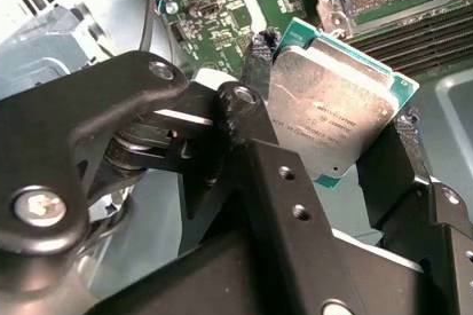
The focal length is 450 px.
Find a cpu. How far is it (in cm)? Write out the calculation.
Position in the image: (330, 112)
Edge pixels: (270, 78), (376, 136)
Span in the image = √((376 − 270)² + (136 − 78)²) = 121 px
True span ≈ 3.9 cm
Distance = focal length × true span ÷ span in the image = 450 × 3.9 ÷ 121 = 14.5 cm
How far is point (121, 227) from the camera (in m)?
0.32
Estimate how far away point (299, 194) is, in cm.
8.6
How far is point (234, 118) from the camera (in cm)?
10.8
